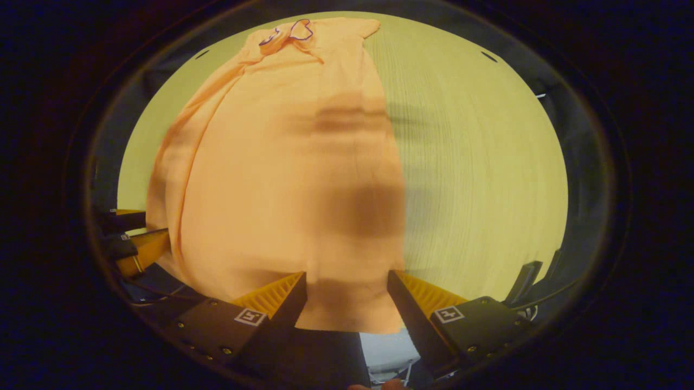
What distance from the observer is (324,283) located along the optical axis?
123 millimetres

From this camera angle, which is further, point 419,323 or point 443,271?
point 443,271

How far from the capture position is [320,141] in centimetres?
12.6

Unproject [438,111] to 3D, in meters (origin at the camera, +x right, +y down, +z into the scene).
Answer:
(0.089, -0.098, 0.130)

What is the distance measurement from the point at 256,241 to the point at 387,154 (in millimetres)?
130

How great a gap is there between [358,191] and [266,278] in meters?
0.114

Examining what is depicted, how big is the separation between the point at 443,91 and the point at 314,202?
0.190 m

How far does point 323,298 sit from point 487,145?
0.230m

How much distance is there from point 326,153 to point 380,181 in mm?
47

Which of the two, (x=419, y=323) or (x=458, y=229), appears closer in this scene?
(x=419, y=323)

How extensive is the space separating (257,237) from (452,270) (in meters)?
0.171

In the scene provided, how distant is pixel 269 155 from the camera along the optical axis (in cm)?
12.5

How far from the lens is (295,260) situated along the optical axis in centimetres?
12.4

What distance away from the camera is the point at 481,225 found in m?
0.124

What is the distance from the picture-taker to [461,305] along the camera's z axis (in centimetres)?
6.2

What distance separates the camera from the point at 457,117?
13.0cm

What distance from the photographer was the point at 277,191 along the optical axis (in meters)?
0.124

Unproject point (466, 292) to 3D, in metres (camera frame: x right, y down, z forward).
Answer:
(0.122, 0.107, 0.122)

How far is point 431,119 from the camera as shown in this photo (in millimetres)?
130

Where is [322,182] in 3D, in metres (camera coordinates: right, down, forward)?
(-0.018, -0.015, 0.125)
